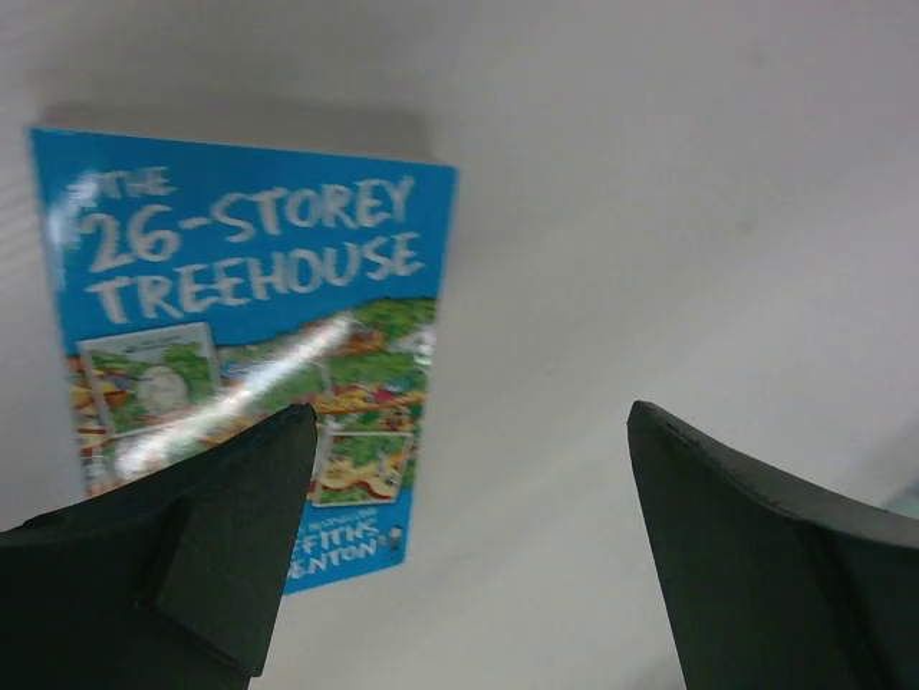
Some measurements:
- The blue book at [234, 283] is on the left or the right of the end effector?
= left
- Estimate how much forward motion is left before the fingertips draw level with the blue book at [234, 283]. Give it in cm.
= 5.8
